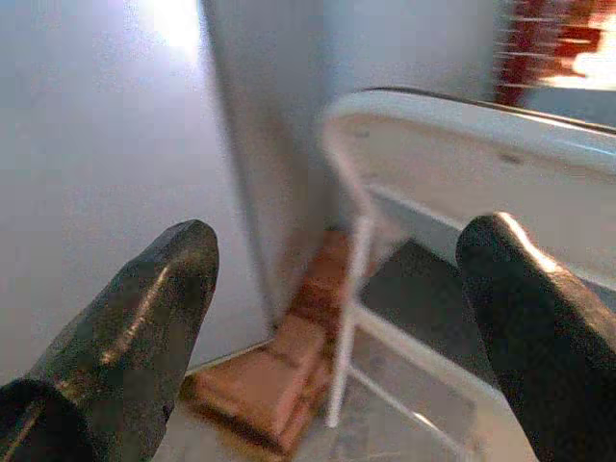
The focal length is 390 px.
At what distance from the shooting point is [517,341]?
0.245 ft

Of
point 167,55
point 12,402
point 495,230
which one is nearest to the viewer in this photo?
point 12,402

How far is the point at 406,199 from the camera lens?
16.80 inches

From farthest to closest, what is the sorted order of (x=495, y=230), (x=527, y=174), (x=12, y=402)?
1. (x=527, y=174)
2. (x=495, y=230)
3. (x=12, y=402)

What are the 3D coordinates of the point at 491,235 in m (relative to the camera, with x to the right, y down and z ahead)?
(0.042, 0.002, 0.089)

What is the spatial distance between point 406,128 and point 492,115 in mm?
69

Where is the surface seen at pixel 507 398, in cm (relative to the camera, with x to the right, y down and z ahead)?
(4.0, 3.4, 7.8)

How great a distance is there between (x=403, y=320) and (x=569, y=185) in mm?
329

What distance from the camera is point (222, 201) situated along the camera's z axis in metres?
0.525

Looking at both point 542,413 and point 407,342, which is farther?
point 407,342

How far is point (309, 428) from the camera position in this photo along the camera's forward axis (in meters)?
0.830

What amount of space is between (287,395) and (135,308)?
2.376 ft

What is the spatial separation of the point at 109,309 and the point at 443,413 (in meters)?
0.900

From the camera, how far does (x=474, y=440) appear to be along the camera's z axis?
0.771m

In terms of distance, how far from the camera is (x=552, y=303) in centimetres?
6.7

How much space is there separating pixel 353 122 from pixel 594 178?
186 mm

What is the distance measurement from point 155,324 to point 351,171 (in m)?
0.395

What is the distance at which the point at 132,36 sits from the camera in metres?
0.408

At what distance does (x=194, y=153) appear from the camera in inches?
19.23

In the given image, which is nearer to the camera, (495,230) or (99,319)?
(99,319)

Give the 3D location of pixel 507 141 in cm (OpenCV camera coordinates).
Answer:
(12.9, -5.6, 25.3)

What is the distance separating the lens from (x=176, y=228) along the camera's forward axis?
0.310 ft

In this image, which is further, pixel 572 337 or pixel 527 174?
pixel 527 174
